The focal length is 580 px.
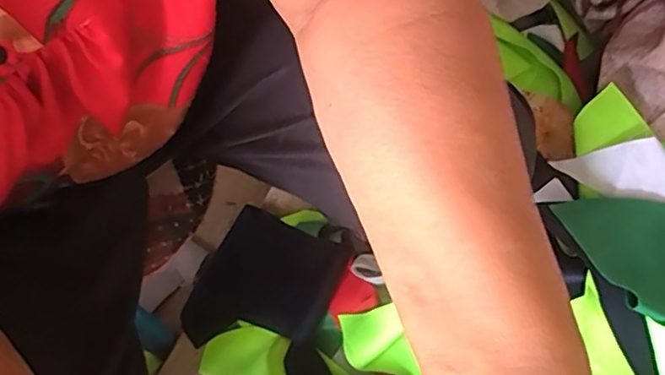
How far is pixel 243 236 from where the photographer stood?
2.349ft

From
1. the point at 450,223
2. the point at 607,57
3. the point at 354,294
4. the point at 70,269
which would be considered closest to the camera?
the point at 450,223

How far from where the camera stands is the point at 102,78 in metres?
0.29

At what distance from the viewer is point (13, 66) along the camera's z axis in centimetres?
25.1

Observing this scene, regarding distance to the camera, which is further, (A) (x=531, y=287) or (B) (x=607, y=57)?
(B) (x=607, y=57)

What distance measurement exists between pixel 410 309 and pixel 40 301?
0.27 metres

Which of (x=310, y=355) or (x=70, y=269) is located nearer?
(x=70, y=269)

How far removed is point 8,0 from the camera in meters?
0.22

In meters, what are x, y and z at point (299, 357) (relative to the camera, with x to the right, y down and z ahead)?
(-0.036, 0.186, 0.636)

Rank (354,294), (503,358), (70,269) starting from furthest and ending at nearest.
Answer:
(354,294) > (70,269) > (503,358)

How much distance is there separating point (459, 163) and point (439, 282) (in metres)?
0.04

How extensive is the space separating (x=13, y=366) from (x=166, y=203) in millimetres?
225

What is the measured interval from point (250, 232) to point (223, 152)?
1.086ft

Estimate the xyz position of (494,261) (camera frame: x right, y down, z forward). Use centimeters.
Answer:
(5.3, 2.4, 19.2)

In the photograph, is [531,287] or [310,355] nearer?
[531,287]

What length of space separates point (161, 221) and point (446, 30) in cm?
37.2

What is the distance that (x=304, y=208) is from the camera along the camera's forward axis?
719mm

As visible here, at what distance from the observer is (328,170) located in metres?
0.32

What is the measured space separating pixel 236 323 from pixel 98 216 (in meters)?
0.31

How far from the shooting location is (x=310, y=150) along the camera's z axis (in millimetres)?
326

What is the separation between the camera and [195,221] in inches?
21.51

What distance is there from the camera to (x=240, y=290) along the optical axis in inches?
27.23

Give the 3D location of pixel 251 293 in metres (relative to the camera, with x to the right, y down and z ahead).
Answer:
(-0.096, 0.125, 0.687)
